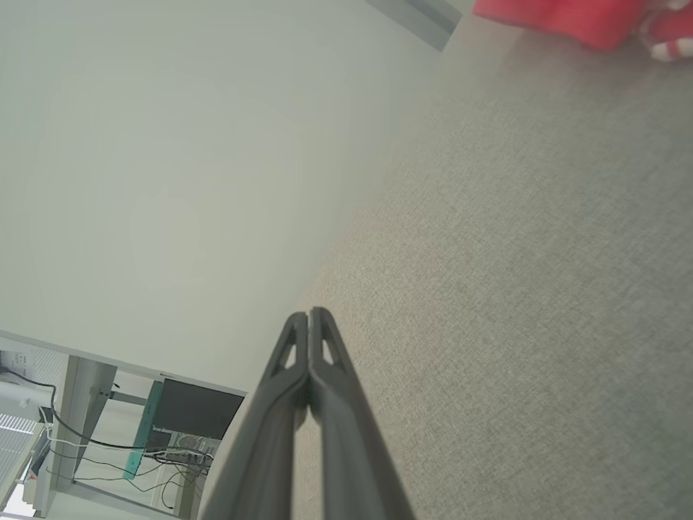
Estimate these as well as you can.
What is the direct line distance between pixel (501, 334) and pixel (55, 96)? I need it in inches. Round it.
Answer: About 32 in.
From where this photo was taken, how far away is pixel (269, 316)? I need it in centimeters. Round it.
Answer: Approximately 92 cm.
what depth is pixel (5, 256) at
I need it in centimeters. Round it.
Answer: Its depth is about 72 cm.
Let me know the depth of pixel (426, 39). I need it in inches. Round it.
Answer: That's 26 in.
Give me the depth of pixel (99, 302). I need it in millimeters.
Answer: Its depth is about 820 mm.
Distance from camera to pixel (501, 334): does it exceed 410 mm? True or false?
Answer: false
